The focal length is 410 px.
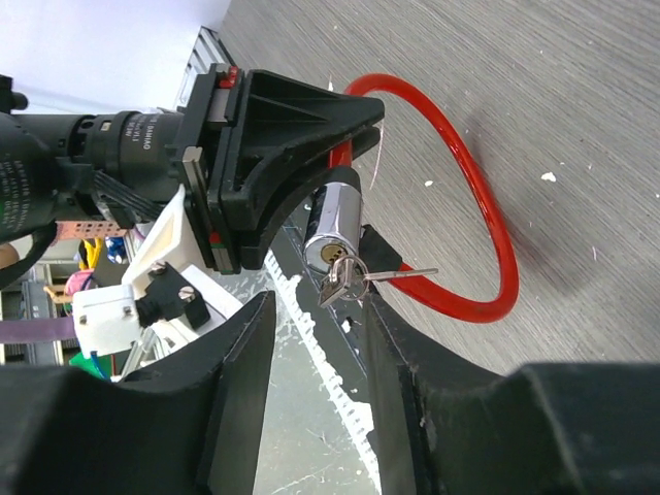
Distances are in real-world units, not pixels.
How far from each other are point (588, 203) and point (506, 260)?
2.65 inches

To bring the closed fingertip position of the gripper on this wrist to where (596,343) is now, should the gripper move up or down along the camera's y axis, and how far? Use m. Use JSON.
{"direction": "down", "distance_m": 0.047}

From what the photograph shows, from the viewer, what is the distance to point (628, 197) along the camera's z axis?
0.268 m

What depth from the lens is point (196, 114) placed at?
188mm

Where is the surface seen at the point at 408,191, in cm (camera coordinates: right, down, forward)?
(8.3, -6.0, 40.1)

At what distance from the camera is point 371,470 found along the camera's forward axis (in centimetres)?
43.1

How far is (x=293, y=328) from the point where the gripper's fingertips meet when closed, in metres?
0.390

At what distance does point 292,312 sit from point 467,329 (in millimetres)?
244

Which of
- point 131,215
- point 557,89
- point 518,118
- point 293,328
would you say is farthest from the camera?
point 293,328

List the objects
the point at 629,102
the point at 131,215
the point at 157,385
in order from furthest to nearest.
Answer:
the point at 629,102 → the point at 131,215 → the point at 157,385

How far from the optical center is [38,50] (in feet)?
2.120

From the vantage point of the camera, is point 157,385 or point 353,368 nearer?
point 157,385

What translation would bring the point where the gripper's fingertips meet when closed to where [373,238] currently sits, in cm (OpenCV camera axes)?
(2.6, -2.4, 4.4)

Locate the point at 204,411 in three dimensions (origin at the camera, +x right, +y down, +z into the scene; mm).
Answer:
(-18, 24, 61)

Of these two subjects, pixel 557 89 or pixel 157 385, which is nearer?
pixel 157 385

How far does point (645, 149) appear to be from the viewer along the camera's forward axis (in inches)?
10.33

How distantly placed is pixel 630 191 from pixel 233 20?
0.625 m

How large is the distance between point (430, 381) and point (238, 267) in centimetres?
15.5

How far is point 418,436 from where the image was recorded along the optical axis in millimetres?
64

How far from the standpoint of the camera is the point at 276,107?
0.217m

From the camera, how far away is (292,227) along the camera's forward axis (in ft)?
1.754

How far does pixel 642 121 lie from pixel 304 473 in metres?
0.502

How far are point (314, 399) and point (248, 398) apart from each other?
0.431m

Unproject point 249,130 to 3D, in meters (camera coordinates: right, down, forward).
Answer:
(-0.038, -0.062, 0.206)

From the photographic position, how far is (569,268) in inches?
11.60

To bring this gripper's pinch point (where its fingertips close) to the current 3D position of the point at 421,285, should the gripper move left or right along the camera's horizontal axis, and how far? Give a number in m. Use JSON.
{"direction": "right", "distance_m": 0.054}
